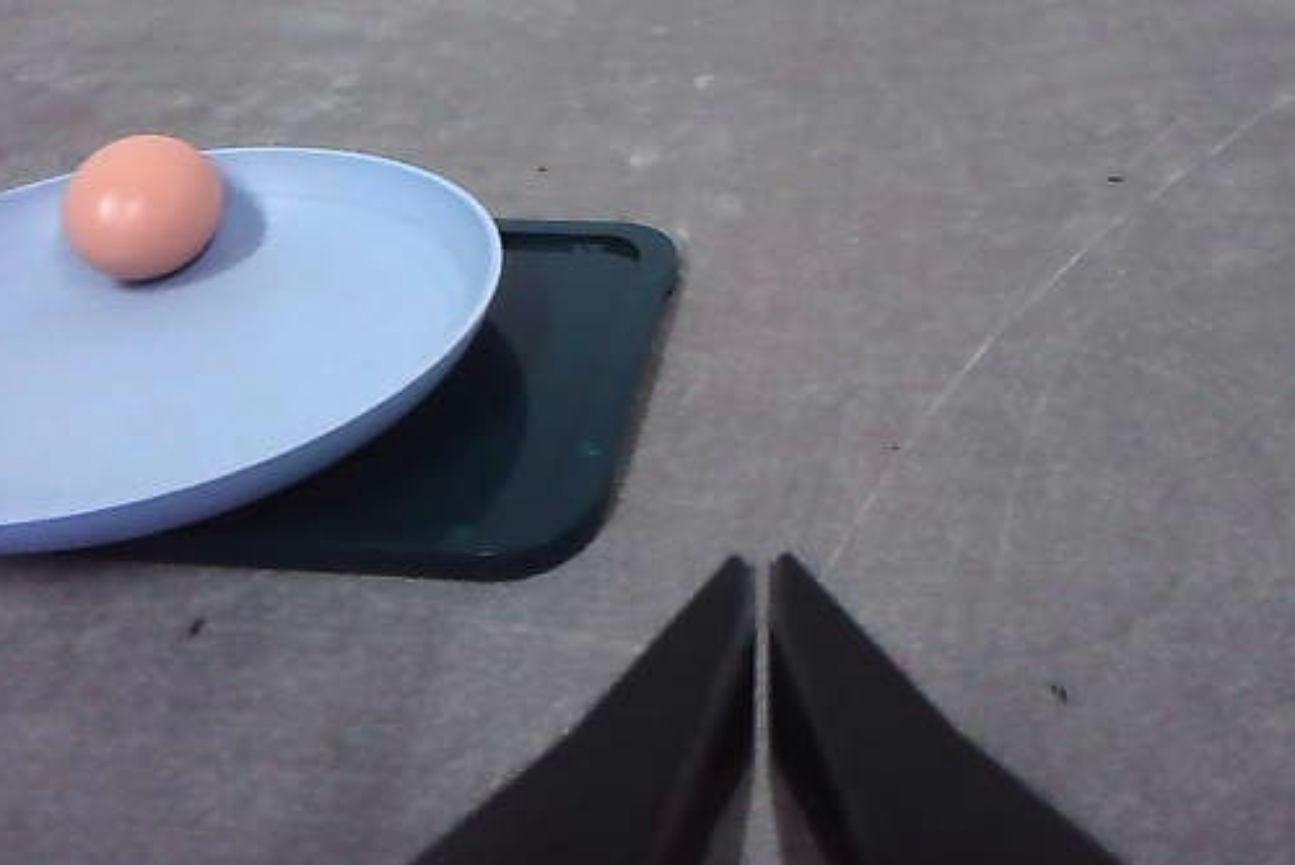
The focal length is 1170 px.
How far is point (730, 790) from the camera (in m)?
0.091
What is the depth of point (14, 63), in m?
0.570
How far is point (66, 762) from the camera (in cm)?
24.5
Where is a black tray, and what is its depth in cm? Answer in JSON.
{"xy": [489, 487], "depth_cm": 30.5}
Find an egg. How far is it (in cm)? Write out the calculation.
Position in the image: (144, 201)
Edge pixels: (144, 136), (144, 279)
Span in the image = 279 − 136 = 143 px
Physical span ≈ 4.8 cm
Depth = focal length × physical span / span in the image = 1170 × 4.8 / 143 = 39.3 cm
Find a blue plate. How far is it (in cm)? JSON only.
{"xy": [92, 409], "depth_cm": 33.0}
